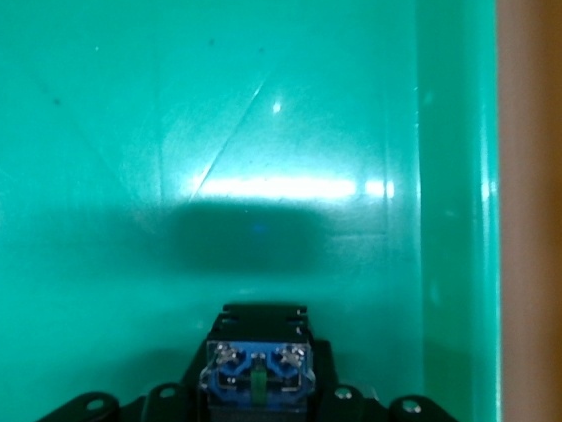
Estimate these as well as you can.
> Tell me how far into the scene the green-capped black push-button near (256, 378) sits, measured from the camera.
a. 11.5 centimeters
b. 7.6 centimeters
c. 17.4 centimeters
a
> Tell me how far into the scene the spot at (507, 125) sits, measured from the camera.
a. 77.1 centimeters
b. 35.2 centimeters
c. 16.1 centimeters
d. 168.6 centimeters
c
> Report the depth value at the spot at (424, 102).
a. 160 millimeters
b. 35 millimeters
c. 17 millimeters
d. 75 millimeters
a
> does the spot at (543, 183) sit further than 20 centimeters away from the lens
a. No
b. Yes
a
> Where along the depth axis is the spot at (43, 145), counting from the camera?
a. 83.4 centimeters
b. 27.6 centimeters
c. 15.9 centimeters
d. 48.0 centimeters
c
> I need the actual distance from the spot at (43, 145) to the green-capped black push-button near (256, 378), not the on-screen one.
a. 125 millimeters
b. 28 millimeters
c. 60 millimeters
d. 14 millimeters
a
